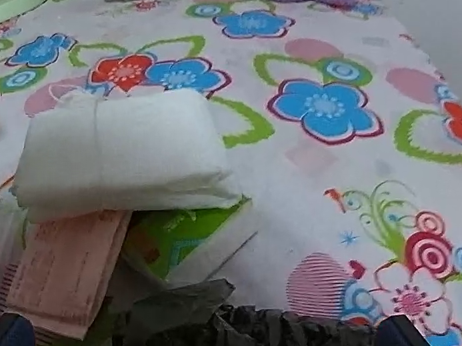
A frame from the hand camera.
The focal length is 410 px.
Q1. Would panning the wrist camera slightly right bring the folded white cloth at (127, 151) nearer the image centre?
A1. no

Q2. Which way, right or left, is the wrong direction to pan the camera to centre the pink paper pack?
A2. right

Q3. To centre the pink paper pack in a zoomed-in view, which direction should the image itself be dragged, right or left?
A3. right

